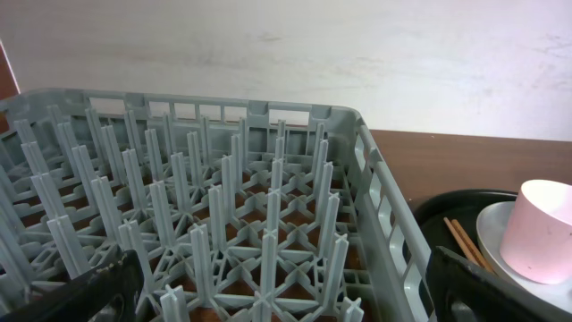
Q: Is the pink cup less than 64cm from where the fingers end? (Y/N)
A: Y
